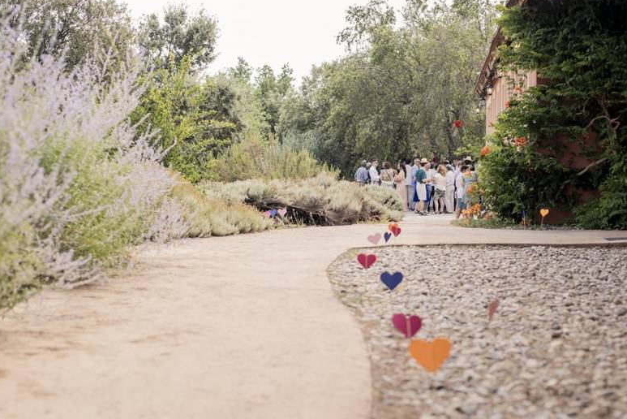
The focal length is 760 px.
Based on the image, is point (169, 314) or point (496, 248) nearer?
point (169, 314)

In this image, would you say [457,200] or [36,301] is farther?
[457,200]

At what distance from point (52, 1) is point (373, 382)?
24330 millimetres

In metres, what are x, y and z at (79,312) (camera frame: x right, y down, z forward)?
(-1.39, 0.61, 4.55)

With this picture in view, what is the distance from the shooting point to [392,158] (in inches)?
1329

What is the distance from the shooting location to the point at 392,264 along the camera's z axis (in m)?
6.85

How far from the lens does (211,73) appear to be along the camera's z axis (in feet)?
93.6

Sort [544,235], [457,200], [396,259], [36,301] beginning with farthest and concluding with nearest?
1. [457,200]
2. [544,235]
3. [396,259]
4. [36,301]

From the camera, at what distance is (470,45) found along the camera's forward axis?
1225 inches

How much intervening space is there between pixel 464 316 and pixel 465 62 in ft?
90.1

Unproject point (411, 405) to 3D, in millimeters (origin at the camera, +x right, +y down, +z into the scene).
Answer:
(404, 806, 3123)

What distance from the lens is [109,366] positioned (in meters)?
3.44

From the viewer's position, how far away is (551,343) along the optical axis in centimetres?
392

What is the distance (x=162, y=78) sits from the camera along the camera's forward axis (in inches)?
503

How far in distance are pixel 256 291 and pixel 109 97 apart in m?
1.90

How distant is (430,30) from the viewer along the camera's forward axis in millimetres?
31889

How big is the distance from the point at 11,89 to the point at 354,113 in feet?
99.1

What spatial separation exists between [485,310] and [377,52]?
96.2 feet

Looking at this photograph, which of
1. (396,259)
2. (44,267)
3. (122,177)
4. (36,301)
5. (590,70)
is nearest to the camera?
(44,267)

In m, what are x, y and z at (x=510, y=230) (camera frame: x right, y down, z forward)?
(2.66, 0.28, 10.23)

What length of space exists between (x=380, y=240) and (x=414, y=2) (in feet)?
93.1

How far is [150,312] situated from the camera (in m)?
4.61
